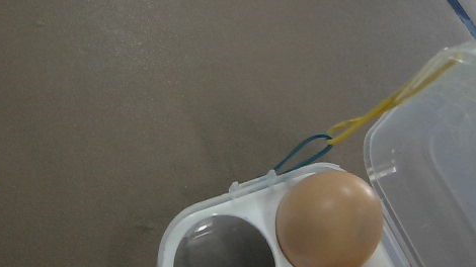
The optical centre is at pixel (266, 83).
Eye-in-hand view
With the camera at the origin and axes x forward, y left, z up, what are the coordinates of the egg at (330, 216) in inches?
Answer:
(7.5, -1.0, -2.1)
